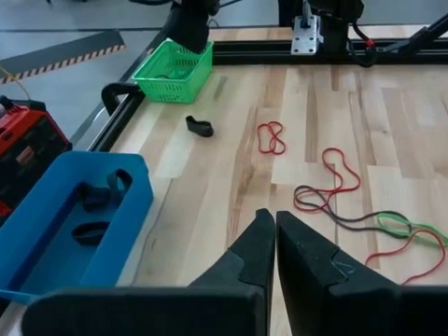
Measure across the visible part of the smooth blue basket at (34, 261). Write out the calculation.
Real size ≈ 14.6 cm
Opposite edges: (25, 198), (120, 274)
Apparent size = √((120 − 25)² + (274 − 198)²) = 122 px
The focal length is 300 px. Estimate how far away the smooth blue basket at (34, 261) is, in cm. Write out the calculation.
Distance = focal length × real size / apparent size = 300 × 14.6 / 122 = 35.9 cm
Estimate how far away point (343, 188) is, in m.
0.401
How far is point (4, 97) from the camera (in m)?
1.459
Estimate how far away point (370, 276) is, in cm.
6.1
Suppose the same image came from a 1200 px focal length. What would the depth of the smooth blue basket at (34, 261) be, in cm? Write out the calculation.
Distance = focal length × real size / apparent size = 1200 × 14.6 / 122 = 143.6 cm
